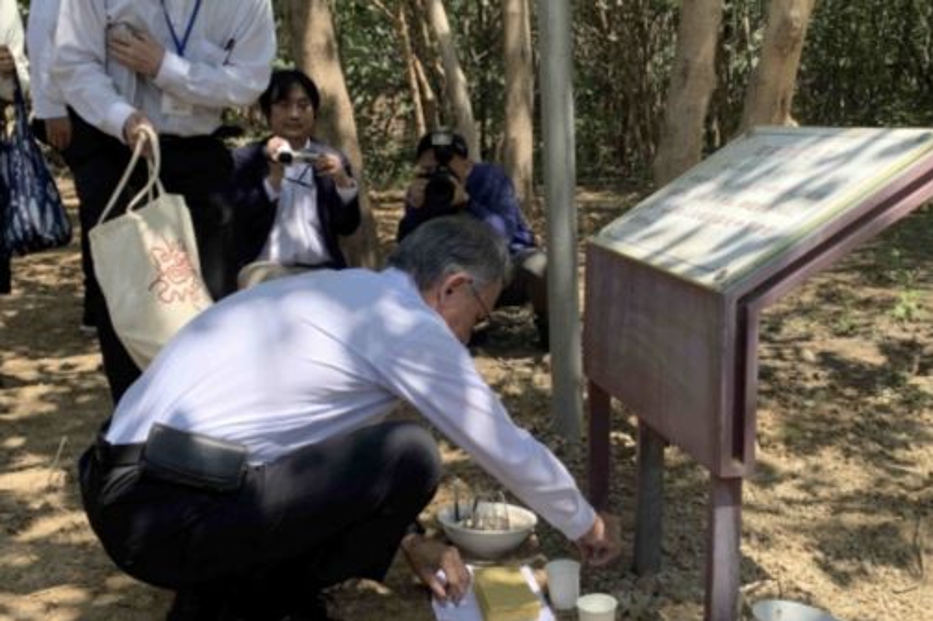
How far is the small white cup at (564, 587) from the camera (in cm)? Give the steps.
Edges: (563, 558), (563, 610)
True span: about 12.1 cm
Span in the image = 610 - 558 = 52 px
Focal length: about 1180 px
Distance = focal length * true span / span in the image = 1180 * 12.1 / 52 = 274.6 cm
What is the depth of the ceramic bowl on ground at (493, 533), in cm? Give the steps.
Edges: (437, 522), (537, 522)
True span: about 24.8 cm
Span in the image = 537 - 437 = 100 px
Distance = focal length * true span / span in the image = 1180 * 24.8 / 100 = 292.6 cm
